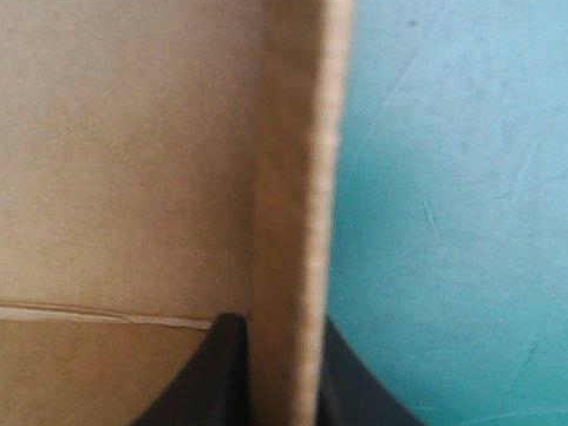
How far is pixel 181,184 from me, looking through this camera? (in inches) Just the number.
6.6
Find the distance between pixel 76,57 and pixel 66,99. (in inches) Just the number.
0.5
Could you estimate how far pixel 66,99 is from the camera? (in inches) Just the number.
6.3
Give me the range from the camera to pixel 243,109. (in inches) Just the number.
6.3
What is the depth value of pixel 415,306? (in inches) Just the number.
7.2
